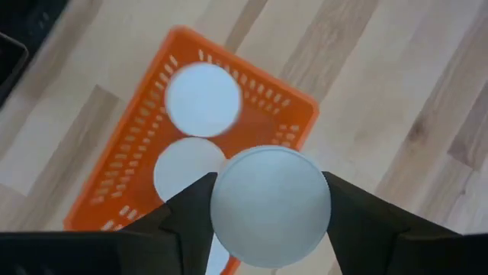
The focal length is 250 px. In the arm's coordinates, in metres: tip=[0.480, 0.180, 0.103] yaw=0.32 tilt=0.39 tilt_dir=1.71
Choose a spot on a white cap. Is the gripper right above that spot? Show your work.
White cap: at (268, 206)
Going straight down, the gripper lands at: (268, 181)
Gap right in the image ≈ -0.003 m
Gap up in the image ≈ -0.008 m
Image right, in the arm's axes = (cos(yaw), sin(yaw)) = (cos(0.32), sin(0.32)) = (0.949, 0.315)
Image up, in the arm's axes = (-sin(yaw), cos(yaw)) = (-0.315, 0.949)
Move = gap right * image right + gap up * image up = -0.003 * (0.949, 0.315) + (-0.008) * (-0.315, 0.949) = (0.000, -0.009) m
New position = tip + move = (0.480, 0.180) + (0.000, -0.009) = (0.480, 0.171) m
Length of the move = sqrt(0.000^2 + (-0.009)^2) = 0.009 m
Lined up (within 0.02 m)? 0.009 < 0.02, so yes
